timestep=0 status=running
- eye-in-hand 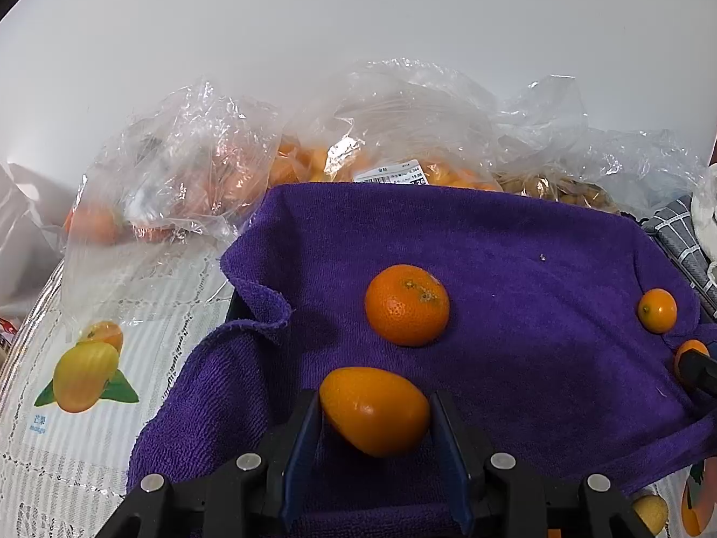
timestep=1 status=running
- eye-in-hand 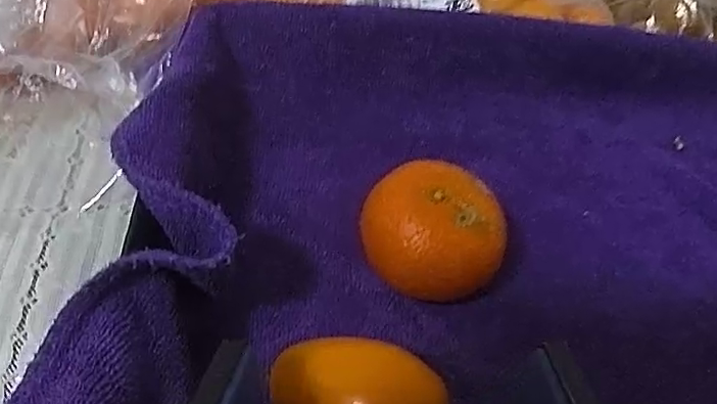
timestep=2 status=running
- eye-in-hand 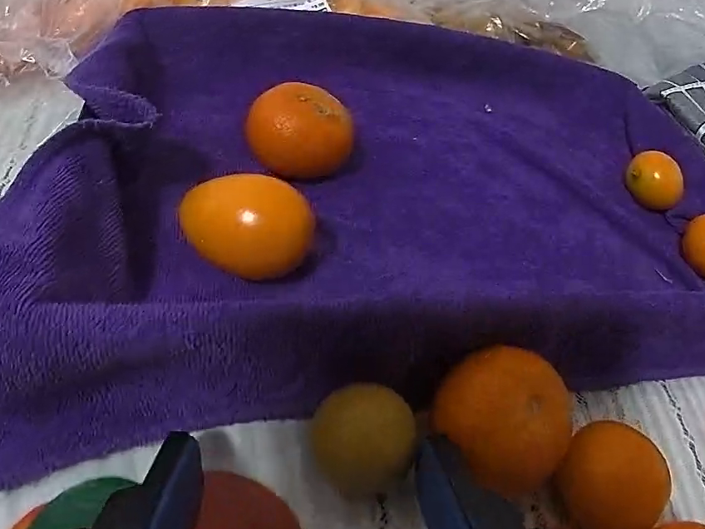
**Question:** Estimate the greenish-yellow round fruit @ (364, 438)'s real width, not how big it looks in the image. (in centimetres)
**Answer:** 2.6 centimetres.

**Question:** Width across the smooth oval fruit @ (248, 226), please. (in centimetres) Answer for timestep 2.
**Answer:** 4.1 centimetres.

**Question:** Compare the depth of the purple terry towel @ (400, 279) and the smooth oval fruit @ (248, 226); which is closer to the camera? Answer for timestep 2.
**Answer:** The smooth oval fruit.

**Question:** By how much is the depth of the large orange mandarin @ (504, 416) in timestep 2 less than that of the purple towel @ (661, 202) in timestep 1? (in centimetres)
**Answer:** 11.1 centimetres.

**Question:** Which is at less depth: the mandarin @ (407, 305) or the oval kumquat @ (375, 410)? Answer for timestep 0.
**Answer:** The oval kumquat.

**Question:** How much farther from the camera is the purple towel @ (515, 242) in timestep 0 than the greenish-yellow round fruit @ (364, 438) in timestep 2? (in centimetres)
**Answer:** 12.4 centimetres.

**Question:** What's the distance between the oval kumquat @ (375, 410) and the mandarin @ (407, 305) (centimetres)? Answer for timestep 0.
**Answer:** 5.7 centimetres.

